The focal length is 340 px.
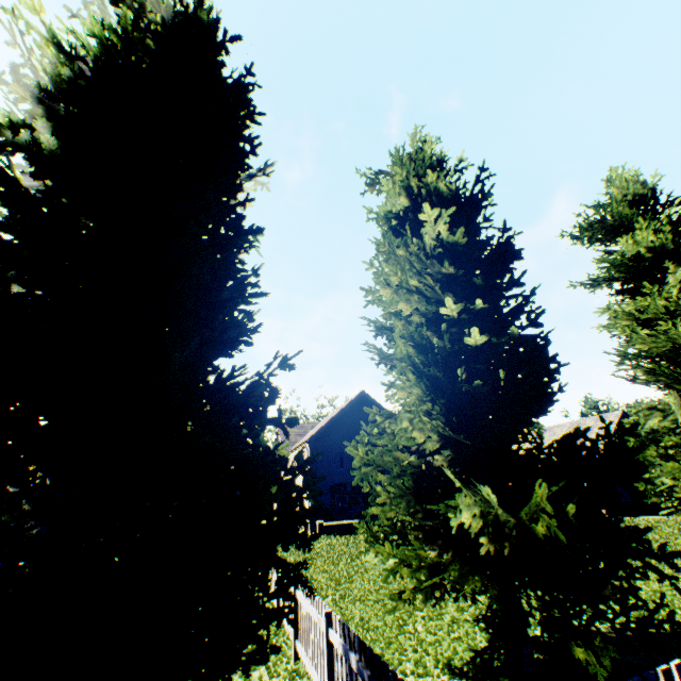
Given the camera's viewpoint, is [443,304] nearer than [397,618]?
Yes

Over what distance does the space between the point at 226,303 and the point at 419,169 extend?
7.27m

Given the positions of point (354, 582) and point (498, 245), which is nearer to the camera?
point (498, 245)

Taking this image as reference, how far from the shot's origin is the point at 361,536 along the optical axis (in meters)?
22.2

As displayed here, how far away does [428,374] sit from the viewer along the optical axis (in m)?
6.79

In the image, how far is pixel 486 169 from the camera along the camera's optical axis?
8938mm

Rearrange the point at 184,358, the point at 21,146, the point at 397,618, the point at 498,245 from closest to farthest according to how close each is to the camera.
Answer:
the point at 184,358 < the point at 21,146 < the point at 498,245 < the point at 397,618

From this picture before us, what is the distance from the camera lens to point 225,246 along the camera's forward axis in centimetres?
441

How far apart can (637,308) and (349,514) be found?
23.8 meters

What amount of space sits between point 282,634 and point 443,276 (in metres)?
8.74

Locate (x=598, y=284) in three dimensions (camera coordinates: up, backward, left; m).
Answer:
(2.24, -13.62, -10.33)

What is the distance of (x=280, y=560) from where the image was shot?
9.46ft

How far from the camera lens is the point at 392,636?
7176 mm

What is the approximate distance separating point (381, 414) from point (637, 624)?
4.98 meters

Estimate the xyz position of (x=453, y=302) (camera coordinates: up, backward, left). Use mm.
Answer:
(754, -6793, -2261)

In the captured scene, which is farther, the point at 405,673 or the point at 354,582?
the point at 354,582

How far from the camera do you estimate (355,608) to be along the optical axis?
8992 millimetres

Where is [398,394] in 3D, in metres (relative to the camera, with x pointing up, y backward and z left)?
(-1.18, -7.48, -1.27)

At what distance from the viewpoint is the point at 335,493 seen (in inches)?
1094

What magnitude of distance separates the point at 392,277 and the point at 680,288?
10270 millimetres

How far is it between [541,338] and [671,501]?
29.6 feet

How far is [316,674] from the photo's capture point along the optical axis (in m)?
5.25

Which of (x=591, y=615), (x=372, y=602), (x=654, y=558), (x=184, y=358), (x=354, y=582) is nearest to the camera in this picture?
(x=184, y=358)
